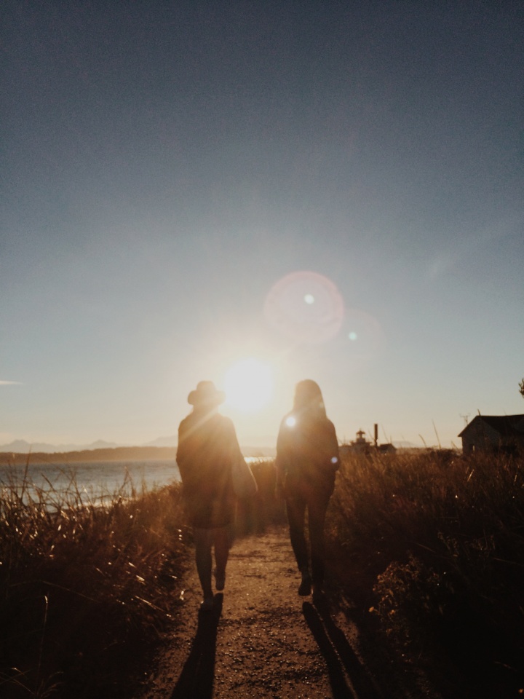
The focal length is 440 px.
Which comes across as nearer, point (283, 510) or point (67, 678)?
point (67, 678)

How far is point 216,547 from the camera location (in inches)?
189

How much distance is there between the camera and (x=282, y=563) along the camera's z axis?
6.25 meters

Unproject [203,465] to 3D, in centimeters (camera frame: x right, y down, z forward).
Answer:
(-60, 120, 454)

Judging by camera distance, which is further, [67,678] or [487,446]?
[487,446]

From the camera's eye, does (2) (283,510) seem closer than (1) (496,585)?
No

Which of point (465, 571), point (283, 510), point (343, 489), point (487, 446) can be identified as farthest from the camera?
point (283, 510)

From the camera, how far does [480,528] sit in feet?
13.1

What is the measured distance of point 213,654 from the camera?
3314 mm

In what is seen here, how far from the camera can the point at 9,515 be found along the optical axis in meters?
3.98

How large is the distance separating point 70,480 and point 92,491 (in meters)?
0.43

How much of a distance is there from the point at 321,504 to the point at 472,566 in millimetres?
1776

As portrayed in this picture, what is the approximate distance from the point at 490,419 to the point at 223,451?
39284mm

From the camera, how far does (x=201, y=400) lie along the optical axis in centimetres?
476

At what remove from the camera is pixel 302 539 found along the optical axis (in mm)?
4820

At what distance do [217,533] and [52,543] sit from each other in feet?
5.21

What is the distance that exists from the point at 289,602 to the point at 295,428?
1.75 m

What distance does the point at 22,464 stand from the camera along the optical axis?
4.83 meters

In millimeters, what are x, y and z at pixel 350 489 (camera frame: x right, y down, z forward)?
(1527, 2420, 7598)

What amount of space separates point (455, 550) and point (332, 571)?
90.8 inches

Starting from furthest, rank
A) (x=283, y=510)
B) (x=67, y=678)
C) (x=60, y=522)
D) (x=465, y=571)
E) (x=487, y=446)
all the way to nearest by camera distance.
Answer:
(x=283, y=510)
(x=487, y=446)
(x=60, y=522)
(x=465, y=571)
(x=67, y=678)

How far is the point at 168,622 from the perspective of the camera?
12.8 feet

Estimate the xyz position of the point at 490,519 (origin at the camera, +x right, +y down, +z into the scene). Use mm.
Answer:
(2001, 1490, 3857)
